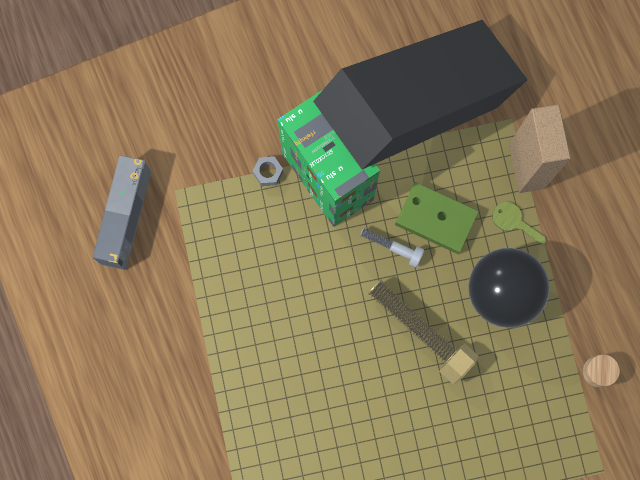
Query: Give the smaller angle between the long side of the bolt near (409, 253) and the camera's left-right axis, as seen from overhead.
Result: 25 degrees
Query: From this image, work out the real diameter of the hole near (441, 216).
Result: 0.4 inches
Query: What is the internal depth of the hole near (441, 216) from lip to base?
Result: 0.5 inches
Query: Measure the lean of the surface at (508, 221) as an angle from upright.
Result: 90 degrees
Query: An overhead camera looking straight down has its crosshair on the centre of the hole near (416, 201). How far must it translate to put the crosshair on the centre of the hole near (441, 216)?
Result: 1.1 inches
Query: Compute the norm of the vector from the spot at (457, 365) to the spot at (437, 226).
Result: 5.3 inches
